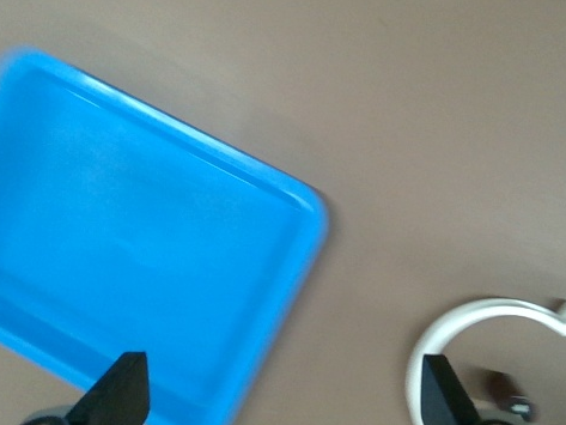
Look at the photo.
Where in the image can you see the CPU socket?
I can't tell, because I don't see any CPU socket.
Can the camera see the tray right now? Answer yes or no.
yes
